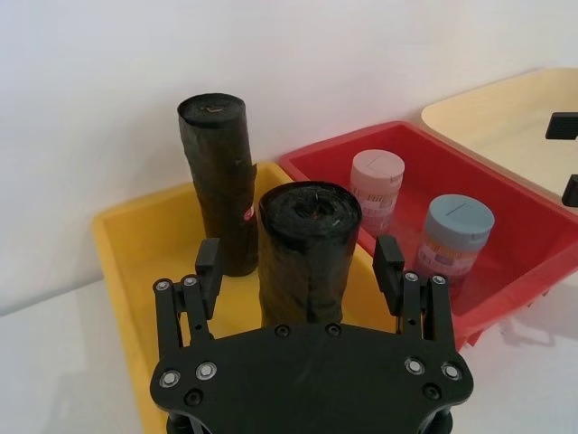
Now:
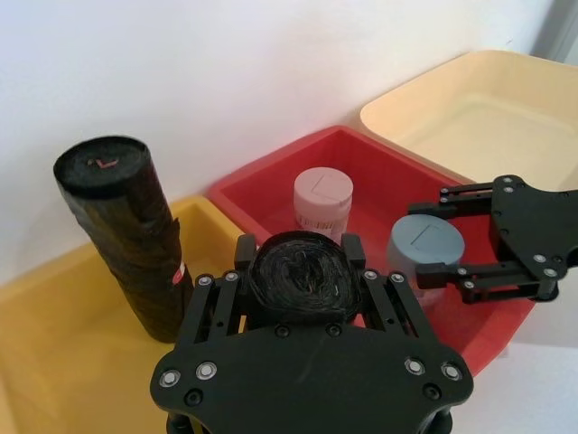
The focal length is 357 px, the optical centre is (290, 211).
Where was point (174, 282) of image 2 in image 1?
[245, 218]
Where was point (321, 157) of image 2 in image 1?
[381, 144]
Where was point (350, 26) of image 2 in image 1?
[421, 31]
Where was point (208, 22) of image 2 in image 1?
[299, 16]
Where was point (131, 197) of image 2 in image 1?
[228, 134]
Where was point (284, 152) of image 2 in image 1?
[347, 137]
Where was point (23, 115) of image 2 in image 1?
[158, 73]
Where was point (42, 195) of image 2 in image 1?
[158, 138]
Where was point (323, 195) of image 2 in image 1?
[377, 170]
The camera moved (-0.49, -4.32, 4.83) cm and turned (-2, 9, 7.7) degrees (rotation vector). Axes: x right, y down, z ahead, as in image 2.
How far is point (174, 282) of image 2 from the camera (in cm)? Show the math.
Same point in image 1: (245, 218)
Lens distortion: small
Without the rotation = (245, 218) rotated by (2, -9, -7.7) degrees = (187, 216)
Disparity in y = 216 - 282 = -66 px
Pixels from centre = 216 - 211 = 5 px
Depth = (focal length * move down - pixels from centre * move ahead) / disparity = (357 * (-4.32) - 5 * 4.83) / (-66) = (-1542.24 - 24.15) / (-66) = -1566.39 / (-66) = 23.7 cm
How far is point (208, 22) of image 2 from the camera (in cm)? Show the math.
Same point in image 1: (299, 16)
Lens distortion: small
Without the rotation = (299, 16) rotated by (2, -9, -7.7) degrees = (214, 1)
Disparity in y = 1 - 22 = -21 px
Pixels from centre = 1 - 211 = -210 px
Depth = (focal length * move down - pixels from centre * move ahead) / disparity = (357 * (-4.32) - (-210) * 4.83) / (-21) = (-1542.24 - (-1014.3)) / (-21) = -527.94 / (-21) = 25.1 cm
